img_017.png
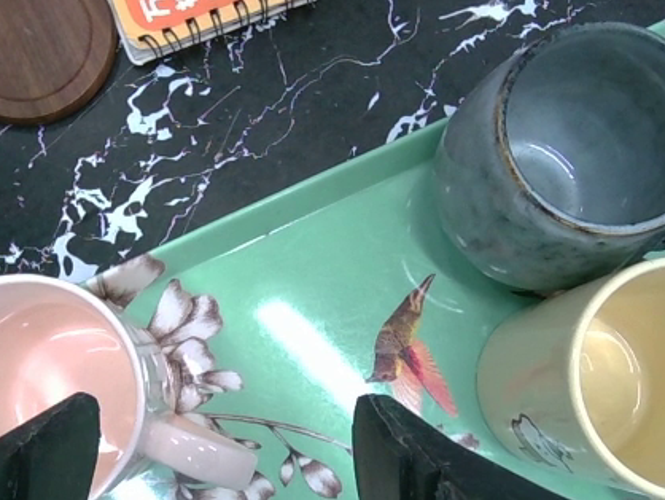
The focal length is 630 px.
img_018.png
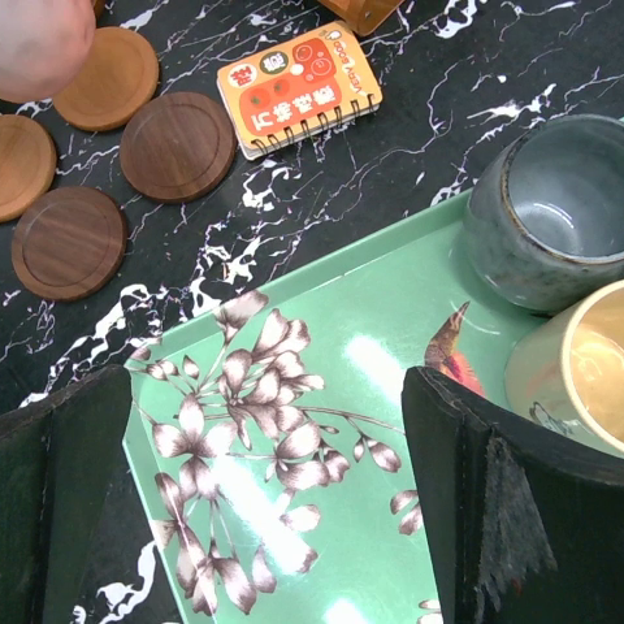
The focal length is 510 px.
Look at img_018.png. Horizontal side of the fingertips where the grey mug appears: right
